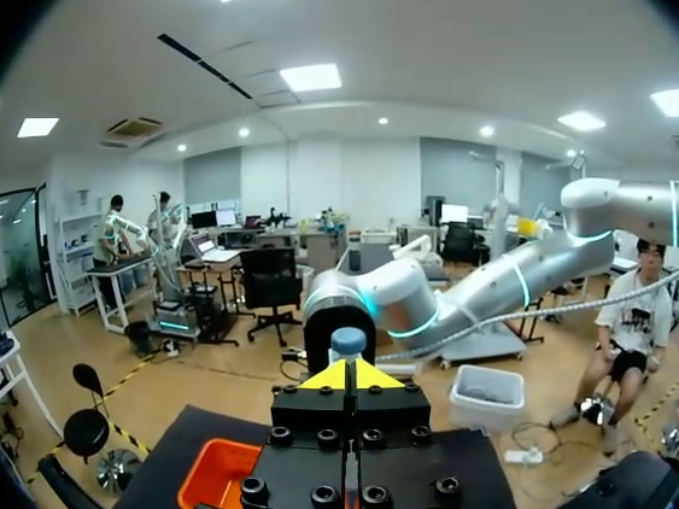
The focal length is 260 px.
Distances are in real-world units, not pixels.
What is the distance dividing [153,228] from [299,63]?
7.661 ft

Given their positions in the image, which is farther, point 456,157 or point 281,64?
point 456,157

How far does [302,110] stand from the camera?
315.9 centimetres

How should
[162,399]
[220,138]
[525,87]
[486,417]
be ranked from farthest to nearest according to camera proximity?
1. [220,138]
2. [525,87]
3. [162,399]
4. [486,417]

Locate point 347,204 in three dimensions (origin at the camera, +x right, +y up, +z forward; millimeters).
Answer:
(163, 979, 4950)

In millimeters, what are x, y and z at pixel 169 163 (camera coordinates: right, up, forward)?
(-3934, 2139, 4699)

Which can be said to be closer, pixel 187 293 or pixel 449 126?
pixel 187 293

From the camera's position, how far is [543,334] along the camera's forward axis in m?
1.929

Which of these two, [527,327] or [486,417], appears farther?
[527,327]

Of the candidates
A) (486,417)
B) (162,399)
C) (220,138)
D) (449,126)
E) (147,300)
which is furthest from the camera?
(220,138)

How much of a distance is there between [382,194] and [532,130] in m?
3.113

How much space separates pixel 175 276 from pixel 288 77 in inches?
94.60

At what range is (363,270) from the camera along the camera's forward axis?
63.41 inches

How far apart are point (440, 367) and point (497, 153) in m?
4.877

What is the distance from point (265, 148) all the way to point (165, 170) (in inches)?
95.76

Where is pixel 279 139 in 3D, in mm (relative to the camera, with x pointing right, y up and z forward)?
(-1223, 2327, 4703)

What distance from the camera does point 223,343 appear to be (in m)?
2.075

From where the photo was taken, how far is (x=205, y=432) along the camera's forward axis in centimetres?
39.3

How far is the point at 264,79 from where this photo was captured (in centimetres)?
225.1

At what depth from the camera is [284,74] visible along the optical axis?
211.6cm

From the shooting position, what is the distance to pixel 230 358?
1.869 meters

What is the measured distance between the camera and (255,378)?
1.647m

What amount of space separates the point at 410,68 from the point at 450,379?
2.893 m
